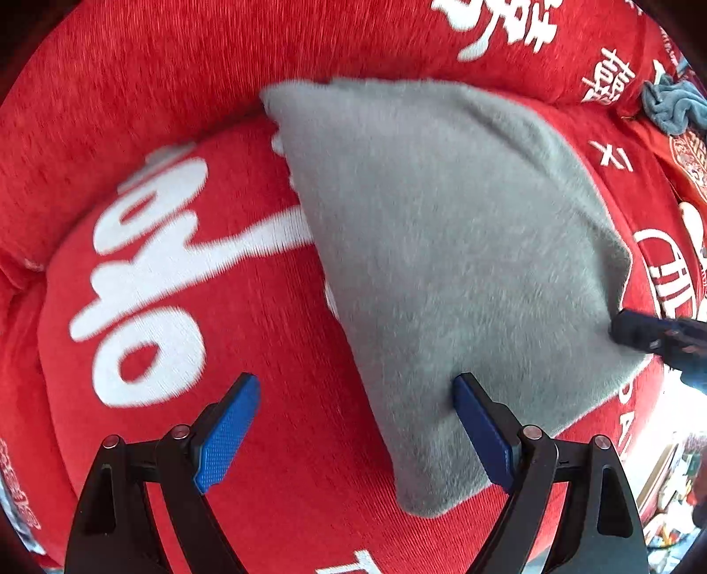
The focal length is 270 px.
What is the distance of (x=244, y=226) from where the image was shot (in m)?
0.181

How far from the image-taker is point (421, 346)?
110 millimetres

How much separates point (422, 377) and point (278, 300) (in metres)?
0.099

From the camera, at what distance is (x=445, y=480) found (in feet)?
0.322

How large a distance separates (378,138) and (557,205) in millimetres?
125

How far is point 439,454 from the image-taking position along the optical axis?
10.1 centimetres

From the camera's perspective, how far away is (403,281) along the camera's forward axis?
0.117 metres

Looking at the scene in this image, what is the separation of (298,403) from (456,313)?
10.0 centimetres

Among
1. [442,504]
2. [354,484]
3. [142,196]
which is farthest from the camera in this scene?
[142,196]

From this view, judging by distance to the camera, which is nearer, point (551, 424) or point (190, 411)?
point (551, 424)

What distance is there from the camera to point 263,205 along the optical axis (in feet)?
0.610

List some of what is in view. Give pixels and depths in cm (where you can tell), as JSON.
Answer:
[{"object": "blue-grey cloth", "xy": [672, 106]}, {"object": "small grey fleece garment", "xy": [442, 243], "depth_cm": 12.2}, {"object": "red sofa seat", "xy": [221, 331], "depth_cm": 15.9}, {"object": "back cushion", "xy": [221, 58]}]

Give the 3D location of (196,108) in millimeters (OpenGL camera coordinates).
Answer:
(-145, 175, -174)

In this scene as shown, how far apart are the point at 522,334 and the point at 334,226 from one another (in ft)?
0.348

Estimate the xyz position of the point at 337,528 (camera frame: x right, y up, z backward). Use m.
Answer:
(-0.011, -0.144, -0.128)

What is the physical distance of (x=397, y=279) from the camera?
0.117m

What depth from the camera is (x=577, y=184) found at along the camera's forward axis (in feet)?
0.479

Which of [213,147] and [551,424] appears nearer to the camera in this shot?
[551,424]
